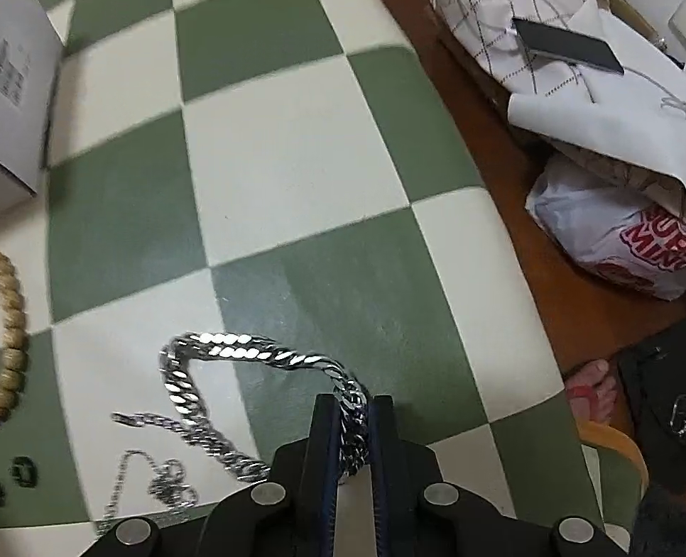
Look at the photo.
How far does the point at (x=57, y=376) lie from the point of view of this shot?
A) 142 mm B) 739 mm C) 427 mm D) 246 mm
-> A
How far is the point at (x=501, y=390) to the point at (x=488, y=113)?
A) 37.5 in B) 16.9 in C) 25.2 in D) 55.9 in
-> C
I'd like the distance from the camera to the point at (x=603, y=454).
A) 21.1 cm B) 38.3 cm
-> A
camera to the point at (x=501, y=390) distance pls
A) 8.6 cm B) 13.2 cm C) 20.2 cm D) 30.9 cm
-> B
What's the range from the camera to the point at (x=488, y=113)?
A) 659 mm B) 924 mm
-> A
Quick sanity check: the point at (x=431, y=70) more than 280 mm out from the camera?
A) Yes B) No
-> A
